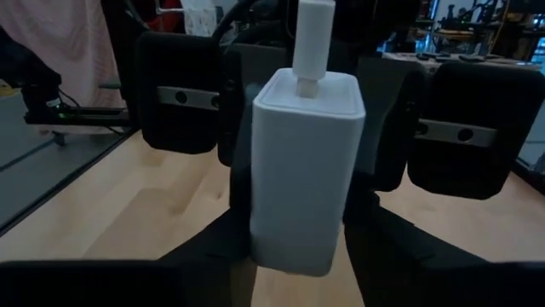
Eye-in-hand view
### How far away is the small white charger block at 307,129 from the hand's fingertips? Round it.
5 cm.

